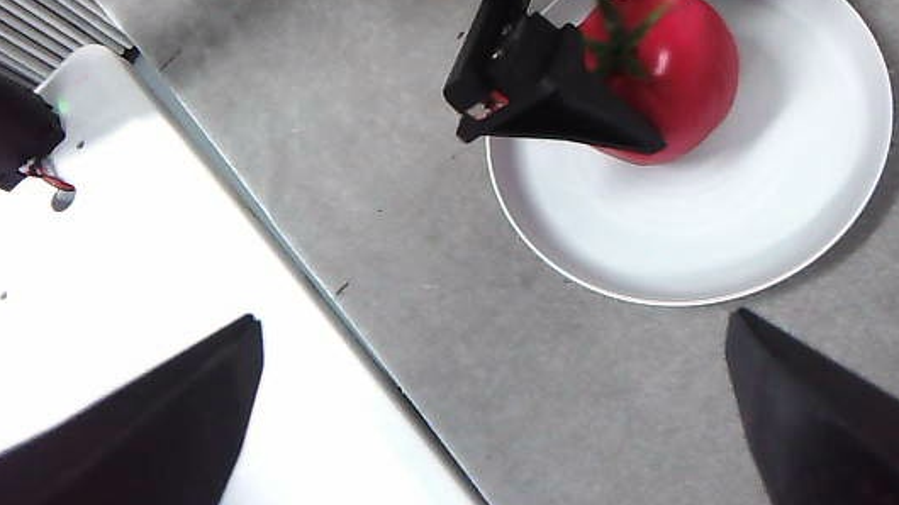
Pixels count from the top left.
Input: How far should the end effector advance along its axis to be level with the tomato seen at (675, 78)?
Output: Approximately 201 mm
Input: Lateral offset direction of the plate seen at (787, 205) relative to the TCP: left or right?
Output: Right
Input: My fingers vs the tomato seen at (675, 78): how far apart, left to right?
Output: 74 mm right
Input: After going 360 mm forward, am I still short of the plate seen at (787, 205)?
Output: No
